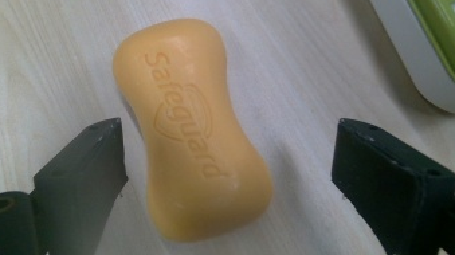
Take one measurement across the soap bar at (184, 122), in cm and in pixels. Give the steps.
Actual size ≈ 8.9 cm
Edge pixels: (150, 25), (223, 233)
Apparent size = sqrt((223 - 150)^2 + (233 - 25)^2) = 220 px
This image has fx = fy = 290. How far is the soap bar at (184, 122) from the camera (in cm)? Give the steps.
Depth = focal length * actual size / apparent size = 290 * 8.9 / 220 = 11.7 cm
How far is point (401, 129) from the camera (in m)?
0.14
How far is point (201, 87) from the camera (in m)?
0.12
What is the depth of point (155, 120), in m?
0.11
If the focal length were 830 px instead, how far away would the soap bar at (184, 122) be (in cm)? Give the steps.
Depth = focal length * actual size / apparent size = 830 * 8.9 / 220 = 33.6 cm
